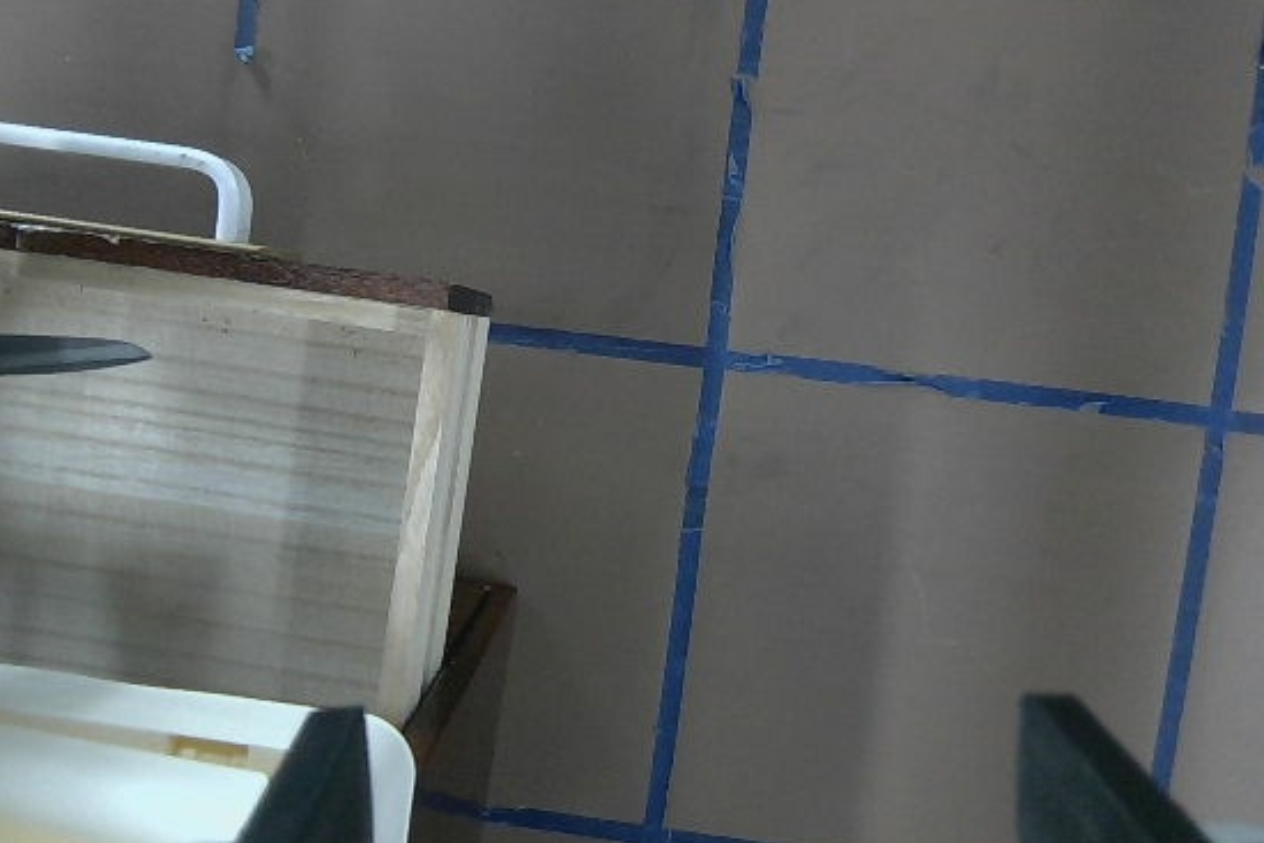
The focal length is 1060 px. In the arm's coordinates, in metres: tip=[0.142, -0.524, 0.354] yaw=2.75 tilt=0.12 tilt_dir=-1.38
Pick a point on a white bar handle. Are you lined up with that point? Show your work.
White bar handle: pixel (237, 200)
Where the gripper would land: (683, 463)
Gap right in the picture: about -0.152 m
Gap up in the picture: about 0.111 m
Picture right, in the arm's axes = (cos(yaw), sin(yaw)) = (cos(2.75), sin(2.75)) = (-0.924, 0.382)
Picture up, in the arm's axes = (-sin(yaw), cos(yaw)) = (-0.382, -0.924)
Move = gap right * picture right + gap up * picture up = -0.152 * (-0.924, 0.382) + 0.111 * (-0.382, -0.924) = (0.098, -0.161) m
New position = tip + move = (0.142, -0.524) + (0.098, -0.161) = (0.240, -0.685) m
Length of the move = sqrt(0.098^2 + (-0.161)^2) = 0.188 m
Lined up (within 0.02 m)? 0.188 >= 0.02, so no
